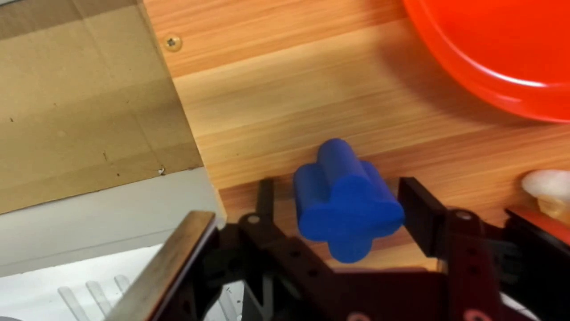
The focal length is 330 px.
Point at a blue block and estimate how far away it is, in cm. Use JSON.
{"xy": [347, 209], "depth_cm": 13.0}
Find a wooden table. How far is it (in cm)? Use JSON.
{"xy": [285, 107], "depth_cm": 15.0}
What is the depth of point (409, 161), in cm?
16.1
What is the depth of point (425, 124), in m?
0.154
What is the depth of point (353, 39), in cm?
13.8
